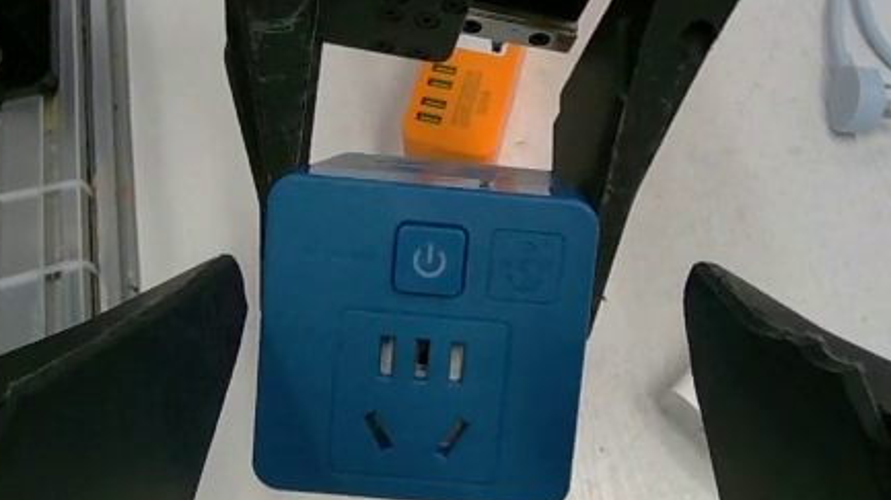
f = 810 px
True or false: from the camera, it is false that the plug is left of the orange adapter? true
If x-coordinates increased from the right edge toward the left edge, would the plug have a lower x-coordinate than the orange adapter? yes
